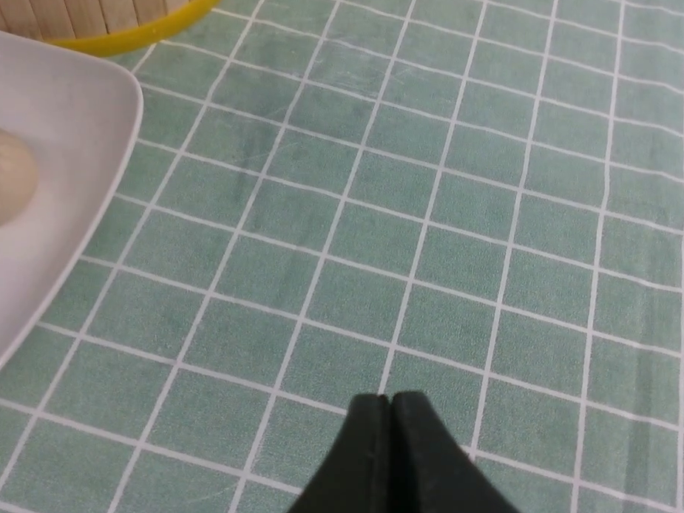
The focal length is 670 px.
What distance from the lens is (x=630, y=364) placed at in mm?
341

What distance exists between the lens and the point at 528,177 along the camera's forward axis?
1.319ft

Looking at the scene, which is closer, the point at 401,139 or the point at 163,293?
the point at 163,293

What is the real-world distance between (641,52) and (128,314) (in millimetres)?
385

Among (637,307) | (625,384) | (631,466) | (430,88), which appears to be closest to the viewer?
(631,466)

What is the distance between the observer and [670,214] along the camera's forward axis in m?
0.395

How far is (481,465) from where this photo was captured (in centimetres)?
30.8

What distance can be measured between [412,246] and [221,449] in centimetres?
14.7

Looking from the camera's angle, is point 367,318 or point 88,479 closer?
point 88,479

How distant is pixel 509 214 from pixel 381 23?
17.1 cm

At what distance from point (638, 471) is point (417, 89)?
0.259 m

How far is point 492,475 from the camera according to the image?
30.6cm

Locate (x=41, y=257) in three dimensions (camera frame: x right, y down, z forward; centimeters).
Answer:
(-14.9, 0.1, 33.8)

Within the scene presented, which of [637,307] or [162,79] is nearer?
[637,307]

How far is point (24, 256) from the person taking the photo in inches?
13.30

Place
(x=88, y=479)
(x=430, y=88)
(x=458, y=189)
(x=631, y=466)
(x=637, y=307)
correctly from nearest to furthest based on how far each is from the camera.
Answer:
1. (x=88, y=479)
2. (x=631, y=466)
3. (x=637, y=307)
4. (x=458, y=189)
5. (x=430, y=88)

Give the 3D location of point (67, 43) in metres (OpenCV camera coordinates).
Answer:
(-0.163, -0.127, 0.407)

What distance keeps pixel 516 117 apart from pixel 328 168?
0.129 m

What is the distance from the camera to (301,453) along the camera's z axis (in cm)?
30.5

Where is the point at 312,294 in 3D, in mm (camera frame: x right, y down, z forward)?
(-15, 20, 348)

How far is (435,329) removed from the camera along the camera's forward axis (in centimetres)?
34.3

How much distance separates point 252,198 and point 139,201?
61mm

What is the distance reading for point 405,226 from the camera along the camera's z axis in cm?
37.6
